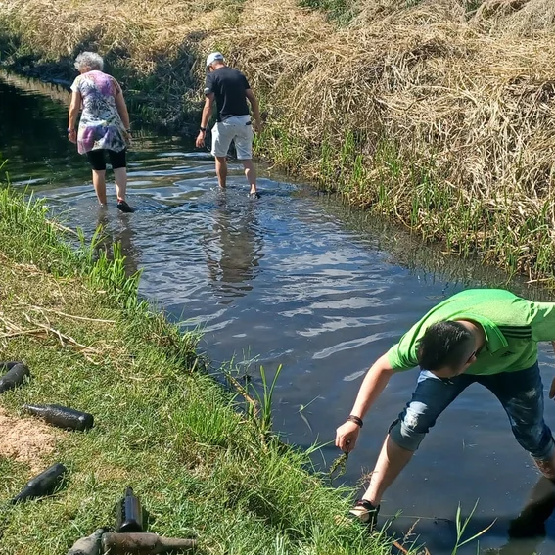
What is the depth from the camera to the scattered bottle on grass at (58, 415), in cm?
491.0
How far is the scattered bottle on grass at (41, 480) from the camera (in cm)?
423.8
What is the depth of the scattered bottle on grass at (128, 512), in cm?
395.7
